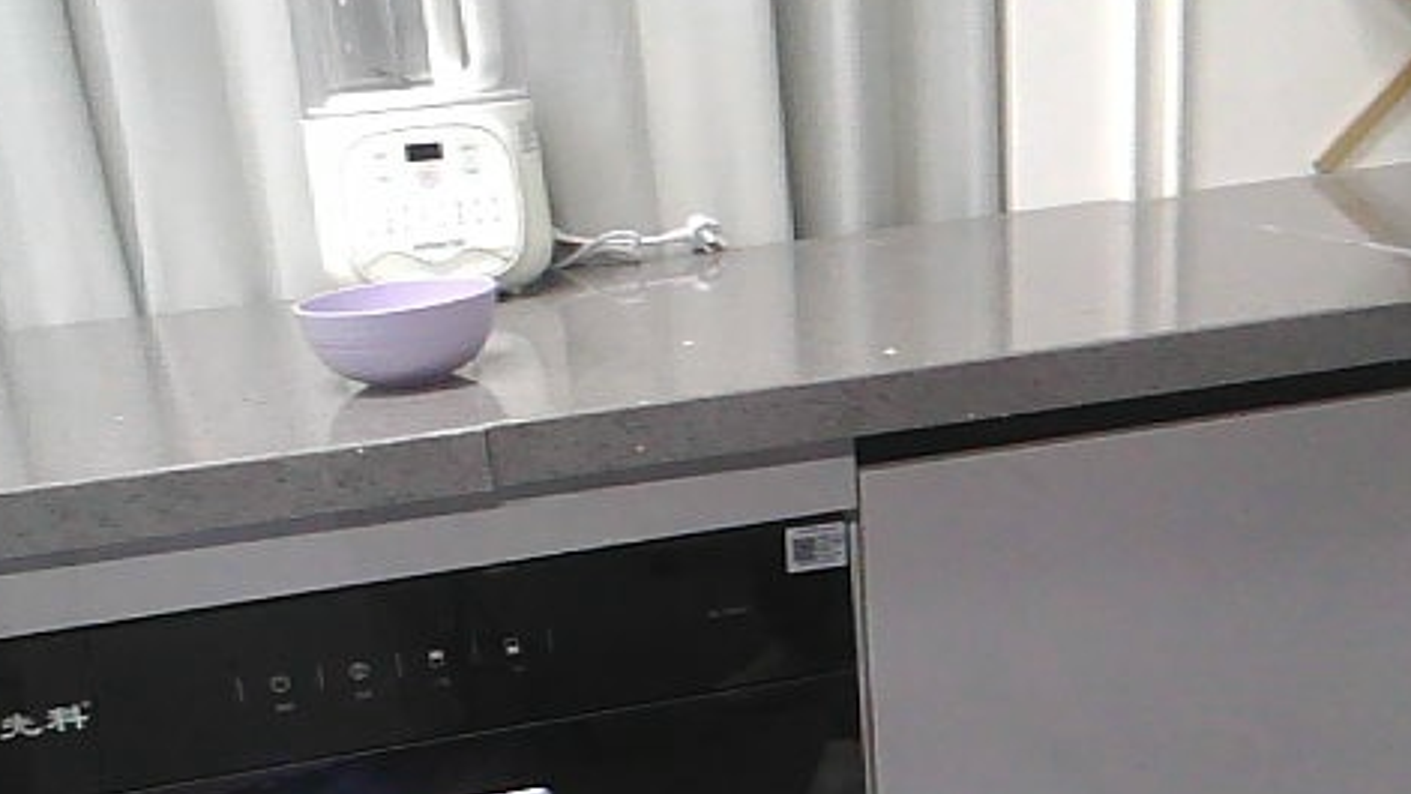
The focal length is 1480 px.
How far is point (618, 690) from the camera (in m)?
0.964
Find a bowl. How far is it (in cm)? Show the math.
Pixel: (393, 331)
Edges: (309, 340), (488, 327)
Apparent span = √((488 − 309)² + (340 − 327)²) = 179 px
Physical span ≈ 11.6 cm
Distance from the camera = focal length × physical span / apparent span = 1480 × 11.6 / 179 = 95.9 cm
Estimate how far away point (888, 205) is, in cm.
155.7
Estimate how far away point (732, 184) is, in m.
1.499
